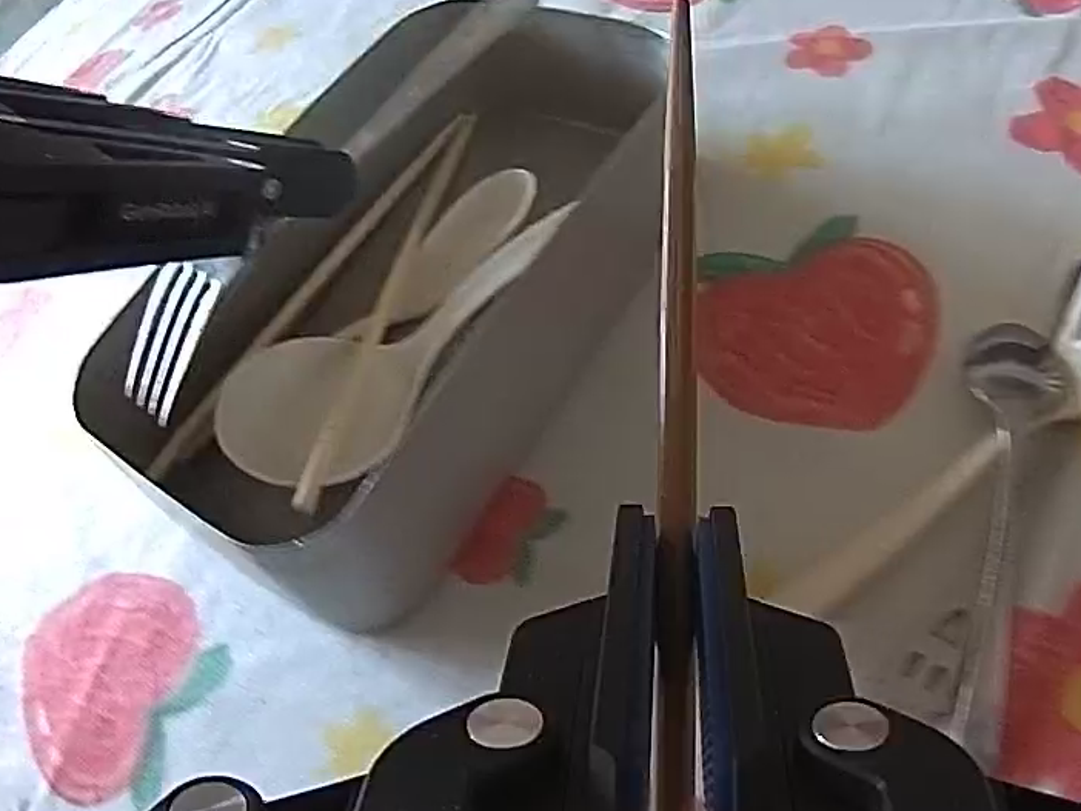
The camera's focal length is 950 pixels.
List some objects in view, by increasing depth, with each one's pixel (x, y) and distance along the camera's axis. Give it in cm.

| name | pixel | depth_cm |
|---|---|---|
| metal fork | [182, 297] | 25.5 |
| white plastic spoon | [271, 410] | 26.4 |
| metal spoon | [1010, 368] | 26.7 |
| white plastic spoon | [482, 219] | 30.9 |
| gray plastic box | [568, 99] | 35.4 |

